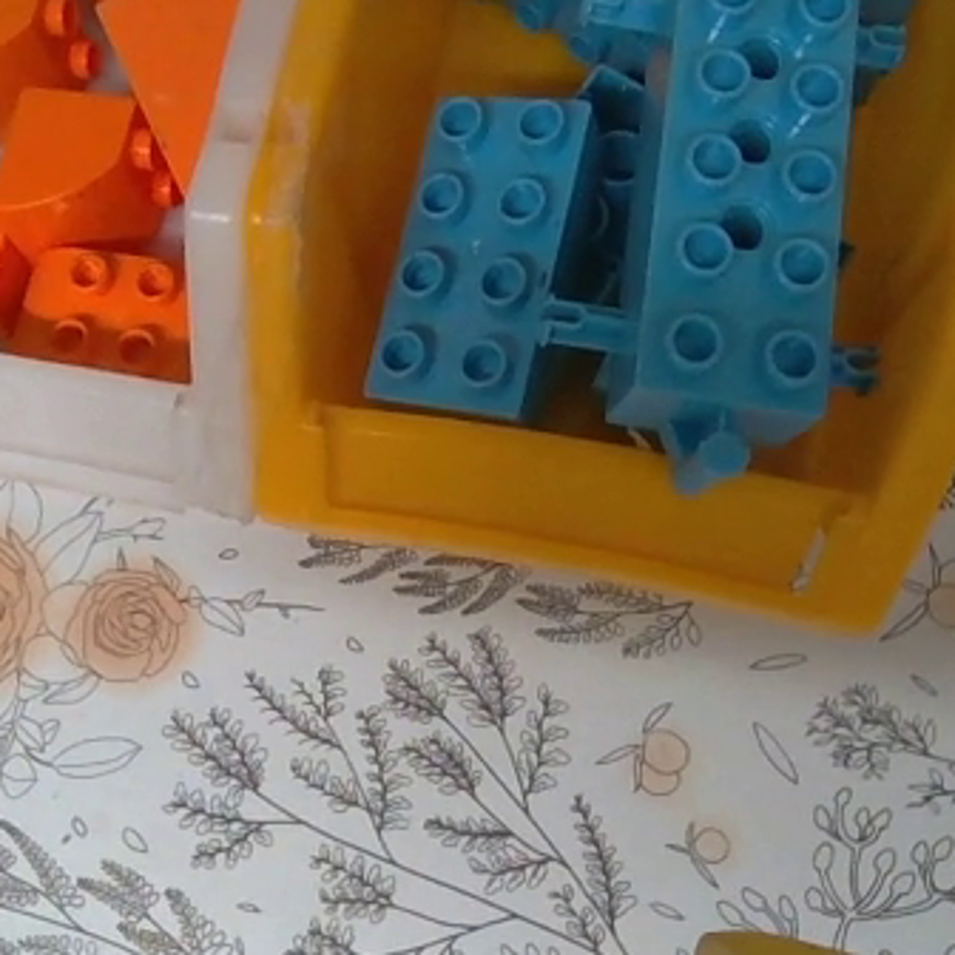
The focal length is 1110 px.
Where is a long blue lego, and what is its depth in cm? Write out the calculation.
Location: (501, 206)
Endpoints: (453, 409), (531, 101)
Size in pixels = √((531 - 453)² + (409 - 101)²) = 318 px
True size ≈ 6.1 cm
Distance = focal length · true size / size in pixels = 1110 · 6.1 / 318 = 21.3 cm
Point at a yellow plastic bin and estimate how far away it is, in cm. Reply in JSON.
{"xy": [811, 541], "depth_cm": 19.4}
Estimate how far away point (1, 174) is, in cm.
24.9
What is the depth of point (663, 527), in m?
0.201
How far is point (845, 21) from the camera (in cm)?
18.5
